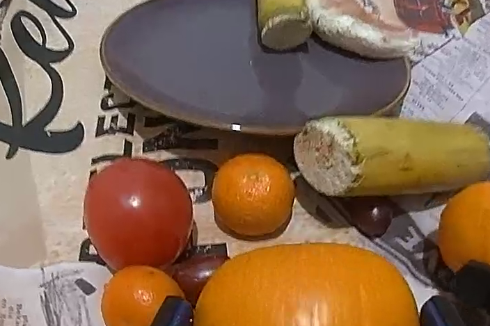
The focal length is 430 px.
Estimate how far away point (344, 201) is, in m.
0.215
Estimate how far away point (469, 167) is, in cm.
20.8
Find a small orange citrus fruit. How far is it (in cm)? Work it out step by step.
Position in the image: (252, 188)
Edges: (253, 153), (253, 236)
Apparent size = 236 - 153 = 83 px
Physical size ≈ 3.6 cm
Distance from the camera = focal length · physical size / apparent size = 430 · 3.6 / 83 = 18.7 cm
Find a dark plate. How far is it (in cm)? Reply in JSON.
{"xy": [186, 53], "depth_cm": 25.3}
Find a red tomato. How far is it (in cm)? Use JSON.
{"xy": [136, 204], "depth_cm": 15.5}
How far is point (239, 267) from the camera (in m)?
0.112
